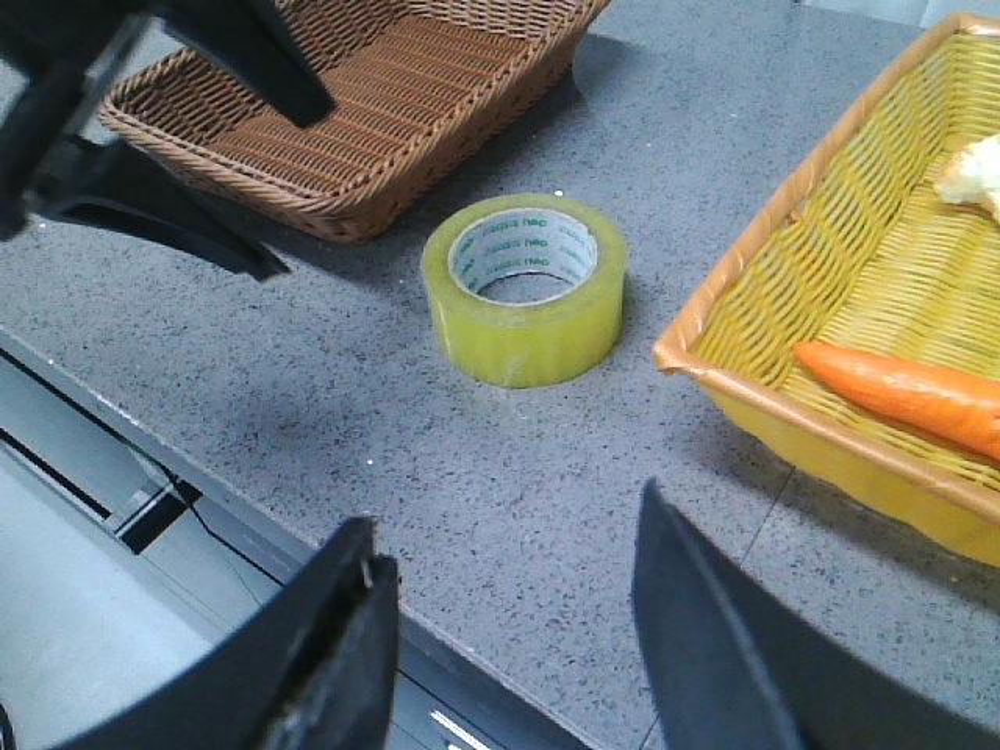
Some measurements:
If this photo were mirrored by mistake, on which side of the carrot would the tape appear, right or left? right
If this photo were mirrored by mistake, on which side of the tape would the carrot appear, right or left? left
